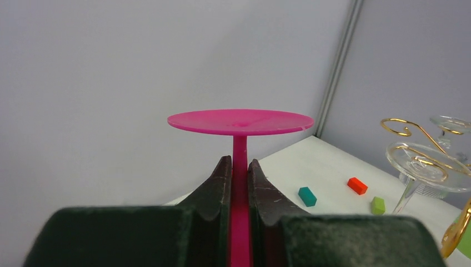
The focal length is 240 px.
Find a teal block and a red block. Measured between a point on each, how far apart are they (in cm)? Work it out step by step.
Teal block: pixel (309, 199), depth ≈ 63.9 cm
Red block: pixel (355, 184), depth ≈ 71.8 cm
Difference in the image plane ≈ 16.4 cm
Depth difference = 71.8 - 63.9 = 7.9 cm
Distance = √(difference in the image plane² + depth difference²) = √(16.4² + 7.9²) = 18.2 cm
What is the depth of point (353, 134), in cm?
95.3
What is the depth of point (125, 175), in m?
0.50
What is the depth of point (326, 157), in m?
0.87
